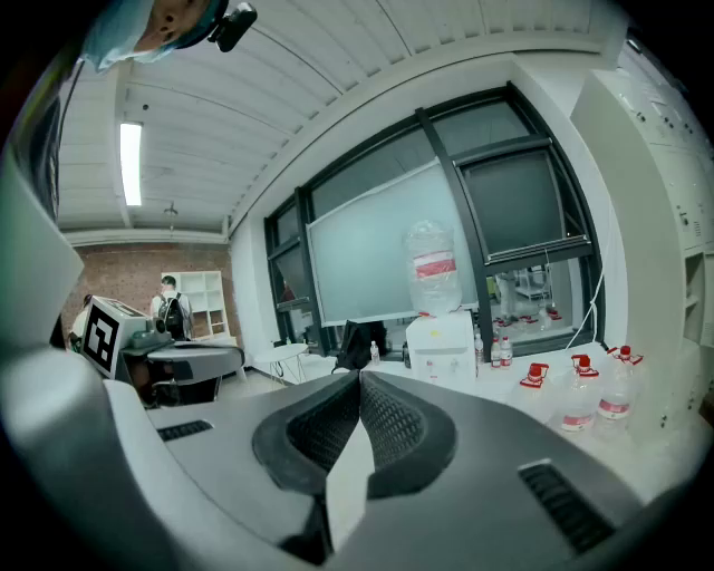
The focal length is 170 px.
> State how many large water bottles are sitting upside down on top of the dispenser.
Just one.
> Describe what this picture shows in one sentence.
A fisheye view past a grey and black gripper shows a white room with a large dark-framed window, a water dispenser, plastic bottles with red caps, and people in the background.
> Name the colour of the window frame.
The window frame is black.
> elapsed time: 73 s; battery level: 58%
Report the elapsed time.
The elapsed time is 73 s.
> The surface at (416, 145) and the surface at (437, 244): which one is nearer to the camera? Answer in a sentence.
Between the surface at (416, 145) and the surface at (437, 244), the one that comes first in depth is the surface at (437, 244).
